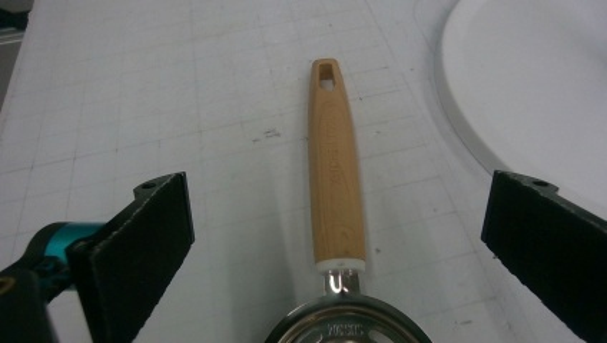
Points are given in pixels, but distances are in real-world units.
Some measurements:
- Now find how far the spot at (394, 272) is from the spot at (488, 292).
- 40 mm.
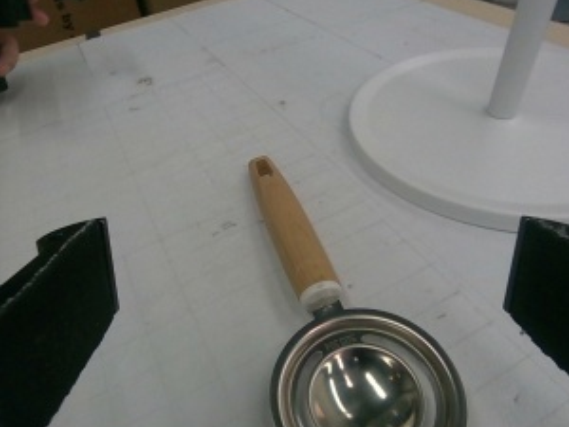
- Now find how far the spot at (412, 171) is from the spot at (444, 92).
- 103 mm.
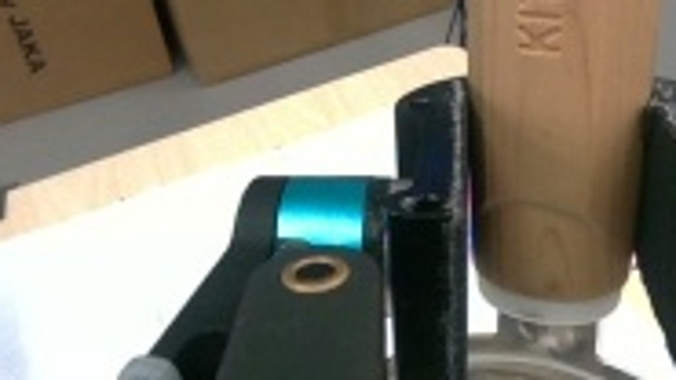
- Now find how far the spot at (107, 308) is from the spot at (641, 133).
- 521 mm.
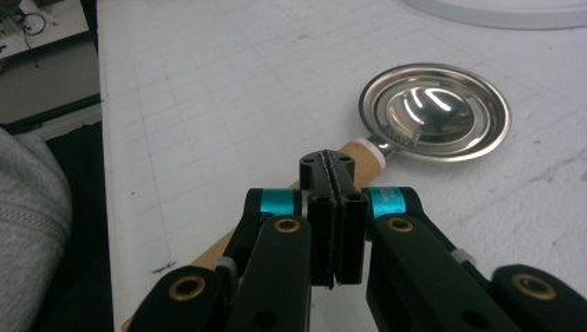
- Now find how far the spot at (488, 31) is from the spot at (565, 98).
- 81 mm.
